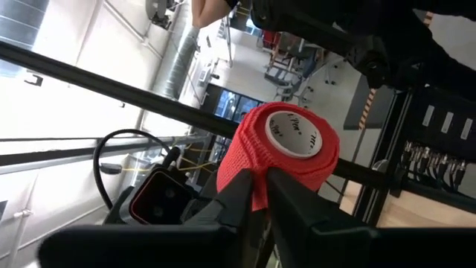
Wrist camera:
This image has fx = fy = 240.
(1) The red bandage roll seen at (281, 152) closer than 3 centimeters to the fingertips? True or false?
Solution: True
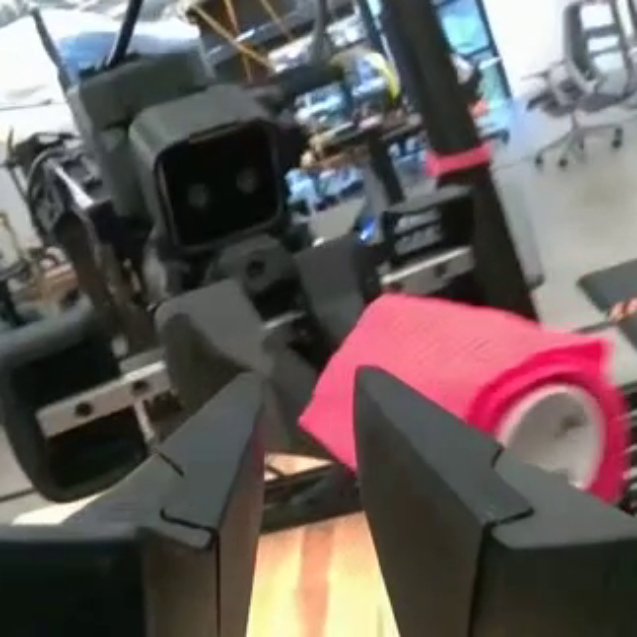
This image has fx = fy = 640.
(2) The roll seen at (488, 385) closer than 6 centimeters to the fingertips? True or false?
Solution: True
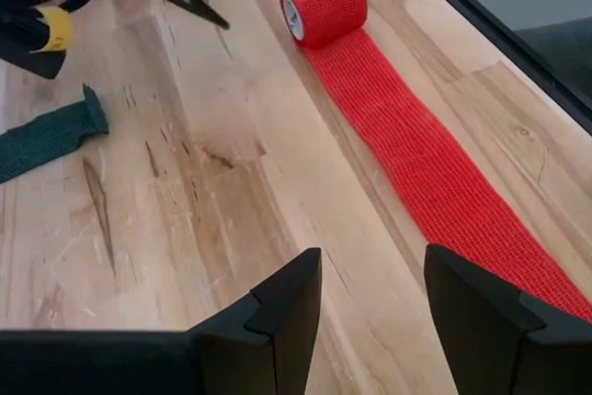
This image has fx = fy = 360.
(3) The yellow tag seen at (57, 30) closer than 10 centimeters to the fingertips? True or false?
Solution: False
